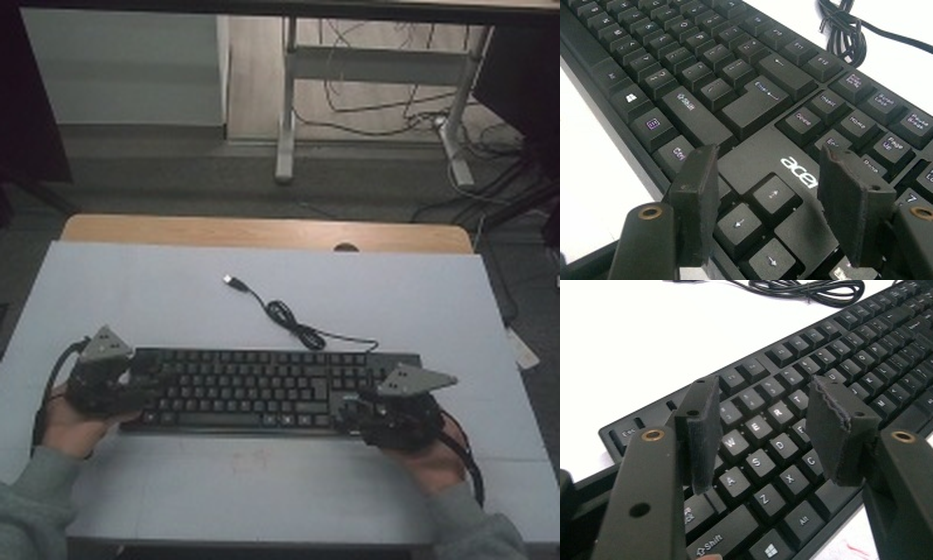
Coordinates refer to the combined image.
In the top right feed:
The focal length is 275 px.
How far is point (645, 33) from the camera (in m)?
0.180
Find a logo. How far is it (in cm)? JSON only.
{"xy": [800, 172], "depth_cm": 12.5}
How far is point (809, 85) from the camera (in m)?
0.150
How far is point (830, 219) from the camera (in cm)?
9.2
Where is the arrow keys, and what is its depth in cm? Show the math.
Pixel: (755, 230)
Endpoints: (721, 245), (756, 215)
Span in the image = sqrt((756 - 721)**2 + (245 - 215)**2) = 46 px
True span ~ 1.8 cm
Distance from the camera = focal length * true span / span in the image = 275 * 1.8 / 46 = 10.8 cm
